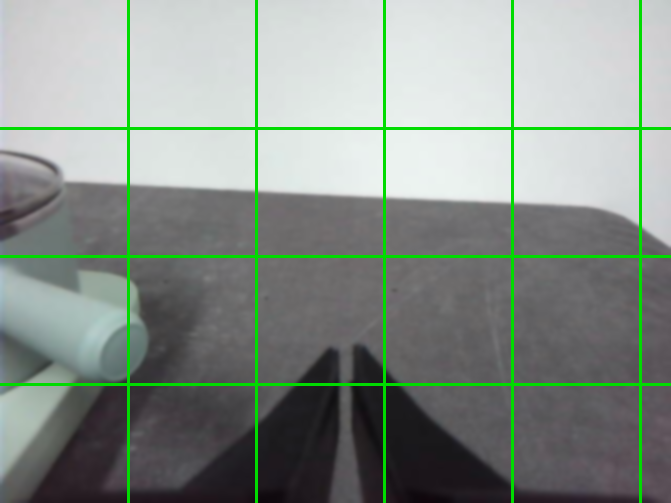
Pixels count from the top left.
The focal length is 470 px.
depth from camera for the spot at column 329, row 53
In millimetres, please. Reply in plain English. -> Roughly 647 mm from the viewpoint.
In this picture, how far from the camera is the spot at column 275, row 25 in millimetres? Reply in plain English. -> I'd say 631 mm.
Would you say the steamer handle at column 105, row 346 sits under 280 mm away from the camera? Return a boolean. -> true
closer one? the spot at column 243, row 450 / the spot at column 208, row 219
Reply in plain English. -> The spot at column 243, row 450 is nearer the lens.
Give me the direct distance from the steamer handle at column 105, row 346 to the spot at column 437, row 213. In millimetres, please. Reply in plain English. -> 563 mm
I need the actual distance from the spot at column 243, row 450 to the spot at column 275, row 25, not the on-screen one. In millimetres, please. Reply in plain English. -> That's roughly 650 mm.
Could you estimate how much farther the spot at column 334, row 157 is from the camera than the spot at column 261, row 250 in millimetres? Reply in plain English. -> Around 172 mm deeper.
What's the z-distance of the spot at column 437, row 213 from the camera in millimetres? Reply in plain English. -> About 692 mm from the camera.
